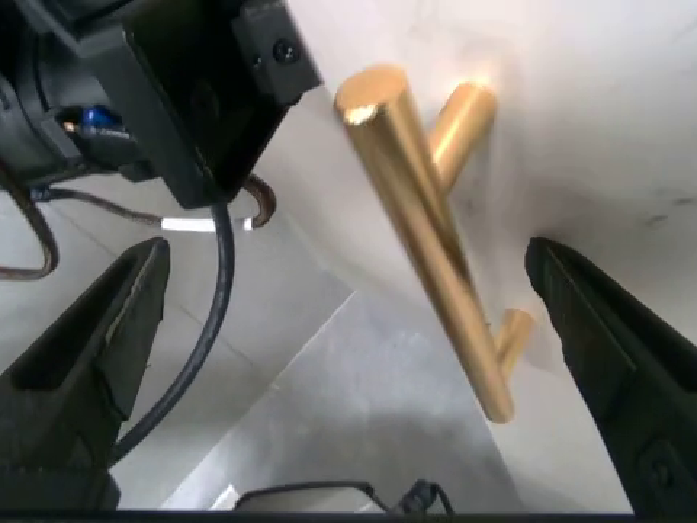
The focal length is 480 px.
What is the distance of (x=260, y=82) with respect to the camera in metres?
0.17

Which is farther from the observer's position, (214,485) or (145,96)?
(214,485)

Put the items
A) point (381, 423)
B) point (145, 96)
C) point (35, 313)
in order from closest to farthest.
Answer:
point (145, 96), point (35, 313), point (381, 423)

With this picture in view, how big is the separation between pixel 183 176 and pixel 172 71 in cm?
3.1

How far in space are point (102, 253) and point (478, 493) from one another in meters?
0.59

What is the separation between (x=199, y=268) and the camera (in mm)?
656

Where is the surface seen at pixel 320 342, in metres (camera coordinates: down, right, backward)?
(0.150, -0.055, -0.889)

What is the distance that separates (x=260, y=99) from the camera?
175 mm

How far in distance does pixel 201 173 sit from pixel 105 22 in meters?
0.05

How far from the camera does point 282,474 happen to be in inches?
30.65

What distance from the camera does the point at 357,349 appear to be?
854 mm

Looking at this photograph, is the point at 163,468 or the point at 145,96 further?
the point at 163,468

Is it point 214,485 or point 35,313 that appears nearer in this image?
point 35,313

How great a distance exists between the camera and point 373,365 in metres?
0.83

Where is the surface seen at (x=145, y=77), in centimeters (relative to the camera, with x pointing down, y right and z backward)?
(-5.1, -5.6, -12.8)

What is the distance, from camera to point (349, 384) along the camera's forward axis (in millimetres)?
823

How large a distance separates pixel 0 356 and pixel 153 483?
1.198 ft

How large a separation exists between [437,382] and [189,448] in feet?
1.41

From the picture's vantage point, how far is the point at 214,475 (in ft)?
2.69

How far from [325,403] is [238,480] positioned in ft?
0.64

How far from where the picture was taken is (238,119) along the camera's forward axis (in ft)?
0.53

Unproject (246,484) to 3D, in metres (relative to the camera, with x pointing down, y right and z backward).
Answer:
(0.376, -0.174, -0.792)

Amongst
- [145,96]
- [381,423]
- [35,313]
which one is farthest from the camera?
[381,423]
